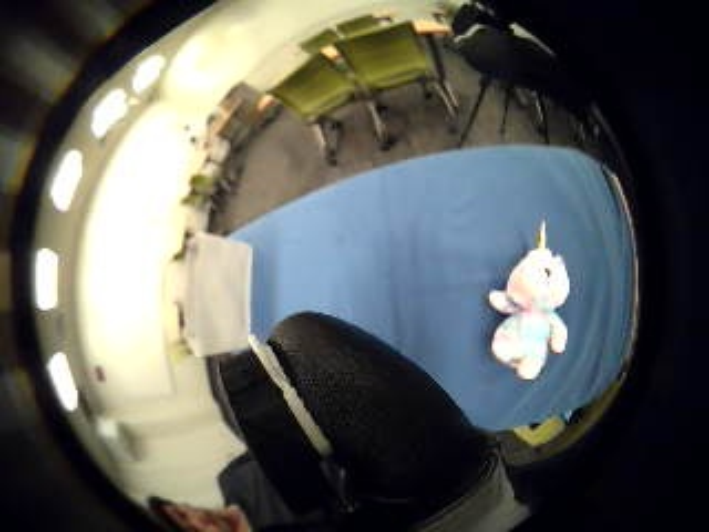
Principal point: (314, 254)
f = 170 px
Operator: Checking: how far is the point at (x=464, y=244) from my camera right now in centimeters?
Robot: 19.6 centimeters
Operator: Which one's further back, the point at (x=437, y=147) or the point at (x=433, y=162)?
Robot: the point at (x=437, y=147)
Operator: The point at (x=444, y=131) is further than the point at (x=417, y=318) by how much in centimeters?
Robot: 62.1 centimeters
Operator: Quick one: depth of the point at (x=453, y=142) in centimeters?
Robot: 80.2 centimeters
Operator: Tell me the distance between the point at (x=433, y=162) and the point at (x=444, y=131). (Unit: centimeters)
Robot: 115.5 centimeters
Operator: Compute the depth of the point at (x=382, y=178) in camera coordinates. (Unit: centimeters)
Robot: 29.4 centimeters
